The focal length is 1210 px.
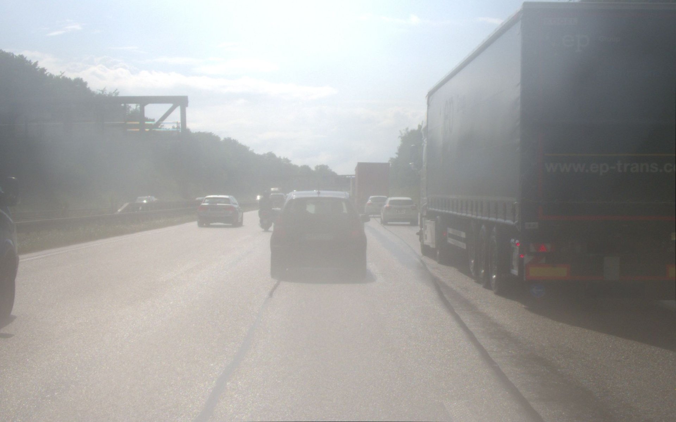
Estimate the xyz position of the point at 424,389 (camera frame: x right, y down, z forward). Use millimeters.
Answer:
(690, 1413, 9402)

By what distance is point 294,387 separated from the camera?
31.4 feet

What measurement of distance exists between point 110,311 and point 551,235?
564 centimetres

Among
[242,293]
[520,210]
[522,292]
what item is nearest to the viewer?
[522,292]

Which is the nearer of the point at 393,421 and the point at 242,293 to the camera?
the point at 393,421

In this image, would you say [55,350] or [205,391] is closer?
[205,391]

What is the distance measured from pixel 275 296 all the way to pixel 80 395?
861cm

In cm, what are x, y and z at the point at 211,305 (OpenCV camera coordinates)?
(-166, 131, 1608)

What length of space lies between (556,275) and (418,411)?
7.09 m

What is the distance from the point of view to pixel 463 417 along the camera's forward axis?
8.24m

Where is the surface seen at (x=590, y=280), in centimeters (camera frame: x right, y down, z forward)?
(318, 92, 1508)

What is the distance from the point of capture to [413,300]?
17.1 metres

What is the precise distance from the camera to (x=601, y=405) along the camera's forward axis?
875cm

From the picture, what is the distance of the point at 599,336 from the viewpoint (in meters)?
12.9

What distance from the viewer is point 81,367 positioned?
10263 mm

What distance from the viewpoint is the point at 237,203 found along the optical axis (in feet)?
180

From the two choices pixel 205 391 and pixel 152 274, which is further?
pixel 152 274

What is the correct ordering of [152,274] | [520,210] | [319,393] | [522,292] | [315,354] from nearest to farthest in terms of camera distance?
[319,393], [315,354], [522,292], [520,210], [152,274]

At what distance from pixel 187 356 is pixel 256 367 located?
33.2 inches

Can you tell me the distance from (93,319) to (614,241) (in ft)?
27.9

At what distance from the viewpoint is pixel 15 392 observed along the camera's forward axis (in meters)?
9.13

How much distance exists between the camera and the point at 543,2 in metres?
14.9

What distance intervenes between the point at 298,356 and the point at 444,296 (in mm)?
6778
